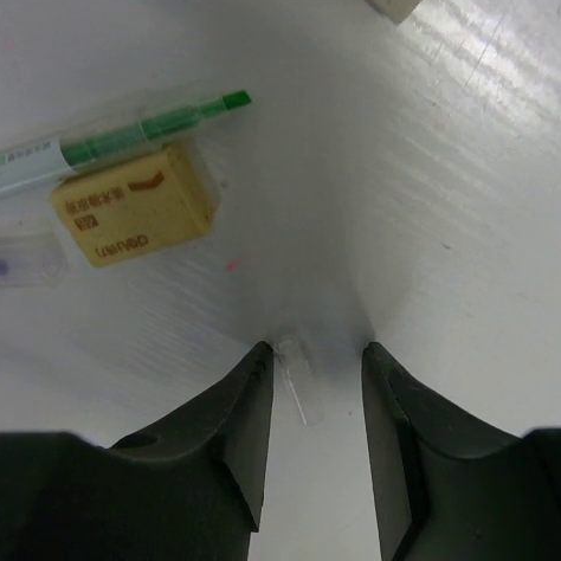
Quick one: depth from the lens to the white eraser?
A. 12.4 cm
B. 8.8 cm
B. 8.8 cm
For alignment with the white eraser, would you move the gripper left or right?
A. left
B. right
B. right
